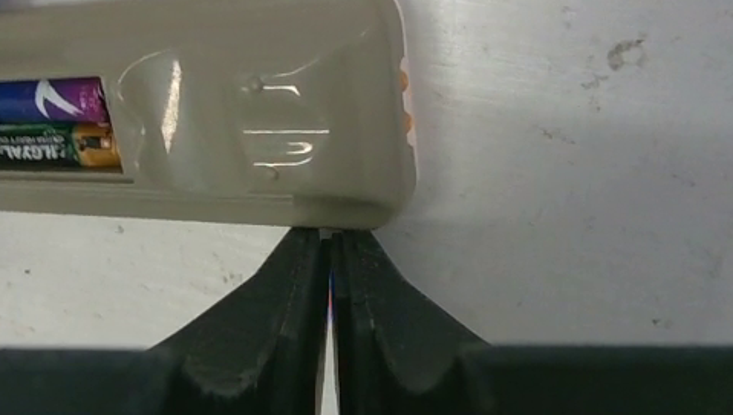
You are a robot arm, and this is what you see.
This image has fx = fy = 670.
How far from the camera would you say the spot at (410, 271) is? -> 151 millimetres
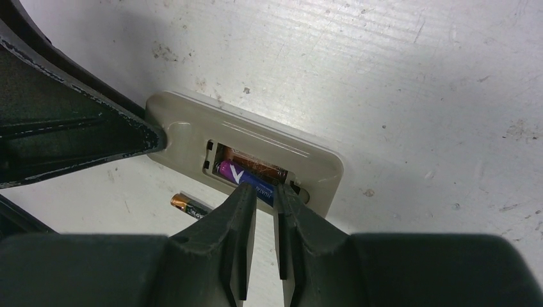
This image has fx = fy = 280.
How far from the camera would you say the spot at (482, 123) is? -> 130 millimetres
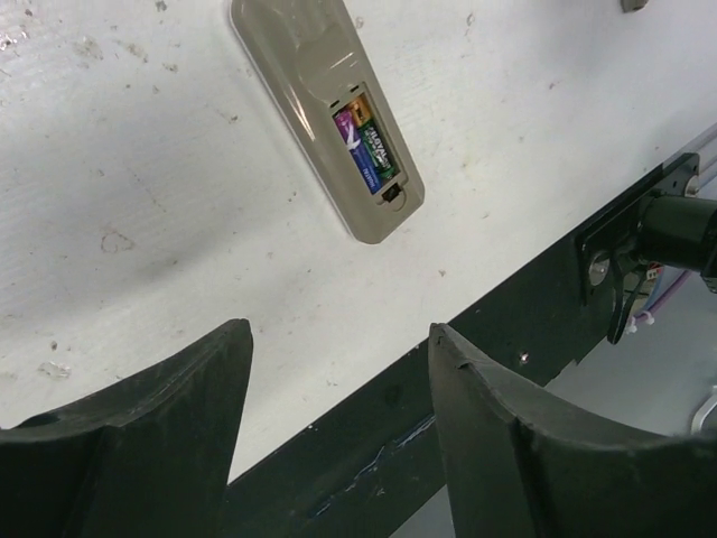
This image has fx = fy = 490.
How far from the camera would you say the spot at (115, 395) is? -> 86 millimetres
